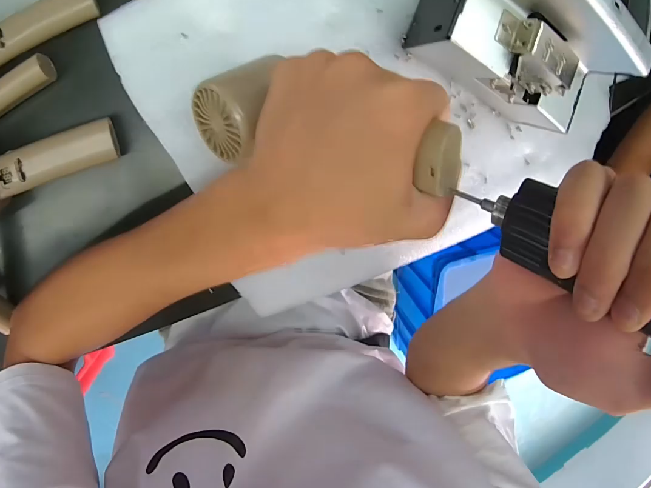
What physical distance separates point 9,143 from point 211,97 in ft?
0.615

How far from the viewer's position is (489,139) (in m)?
0.297

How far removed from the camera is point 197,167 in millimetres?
253

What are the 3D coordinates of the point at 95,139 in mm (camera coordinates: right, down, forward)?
(-166, -76, 228)

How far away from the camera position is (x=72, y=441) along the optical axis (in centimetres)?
17.1

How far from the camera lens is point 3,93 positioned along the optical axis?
176 mm

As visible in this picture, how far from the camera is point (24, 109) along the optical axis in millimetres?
209

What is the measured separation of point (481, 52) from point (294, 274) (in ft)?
0.708

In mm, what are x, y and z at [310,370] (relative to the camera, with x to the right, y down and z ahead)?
(-10, 110, 315)

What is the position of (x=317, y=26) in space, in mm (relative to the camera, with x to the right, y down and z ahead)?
(0, -155, 237)

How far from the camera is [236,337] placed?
15.30 inches

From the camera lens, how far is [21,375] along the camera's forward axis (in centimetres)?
17.6

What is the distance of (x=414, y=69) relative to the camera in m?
0.262

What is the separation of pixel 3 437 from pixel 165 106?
0.845 ft

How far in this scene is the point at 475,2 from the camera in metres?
0.184
